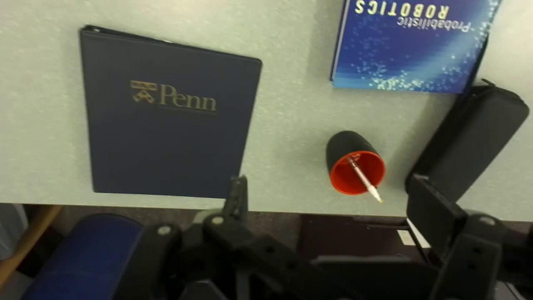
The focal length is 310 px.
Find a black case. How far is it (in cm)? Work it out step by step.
Pixel: (487, 115)
Edges: (440, 126), (488, 164)
Span in pixels = √((488 - 440)² + (164 - 126)²) = 61 px
True span ≈ 10.1 cm
Distance from the camera = focal length · true span / span in pixels = 310 · 10.1 / 61 = 51.3 cm
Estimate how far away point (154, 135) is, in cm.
52.4
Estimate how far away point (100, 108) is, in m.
0.488
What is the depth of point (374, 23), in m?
0.424
